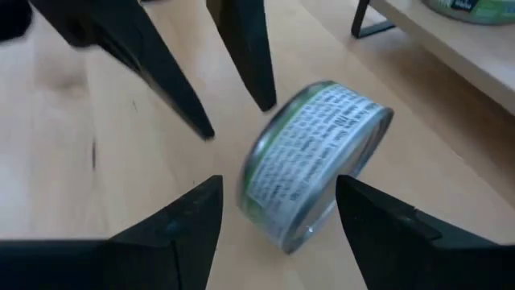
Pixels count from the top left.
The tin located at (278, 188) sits 0.7 cm from the gripper's fingertips.
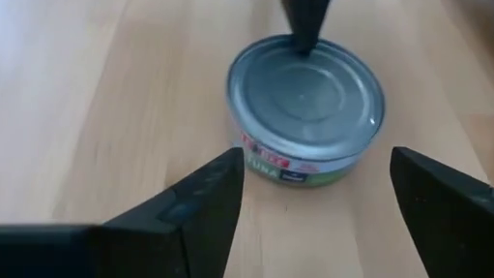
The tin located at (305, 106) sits 6.3 cm from the gripper's fingertips.
